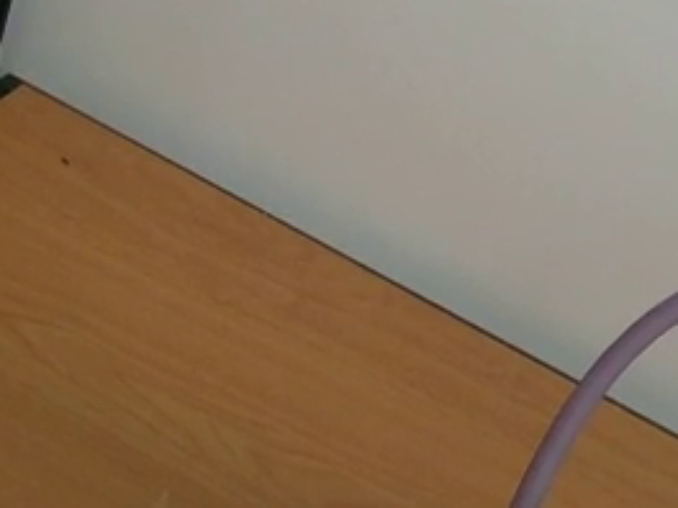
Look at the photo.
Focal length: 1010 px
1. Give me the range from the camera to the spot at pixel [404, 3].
24.4 in
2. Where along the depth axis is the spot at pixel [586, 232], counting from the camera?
26.5 in
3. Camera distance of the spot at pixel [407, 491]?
22.1 in
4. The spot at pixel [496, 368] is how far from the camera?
26.7 in
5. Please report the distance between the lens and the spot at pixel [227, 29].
26.0 in
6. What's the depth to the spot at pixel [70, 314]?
21.8 in
